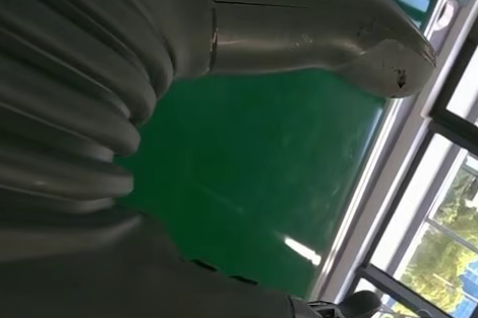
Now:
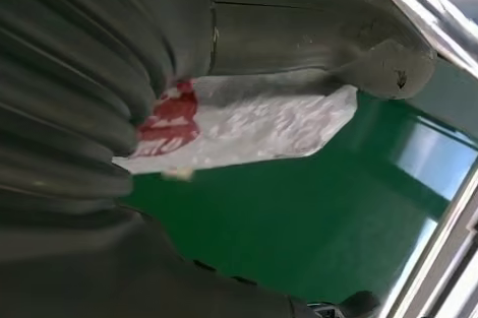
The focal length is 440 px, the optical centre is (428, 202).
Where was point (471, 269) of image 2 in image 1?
[428, 158]
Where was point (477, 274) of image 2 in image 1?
[434, 165]
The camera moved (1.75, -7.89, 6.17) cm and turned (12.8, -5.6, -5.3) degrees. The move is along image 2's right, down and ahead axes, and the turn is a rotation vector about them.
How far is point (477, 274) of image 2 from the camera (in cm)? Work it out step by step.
Same point in image 1: (434, 165)
Lens distortion: small
Corrected for the turn = (434, 165) rotated by (-12.8, 5.6, 5.3) degrees = (476, 267)
Parallax in y = 267 - 274 = -7 px, too small to triangulate
Depth by eye ≈ 314.0 cm
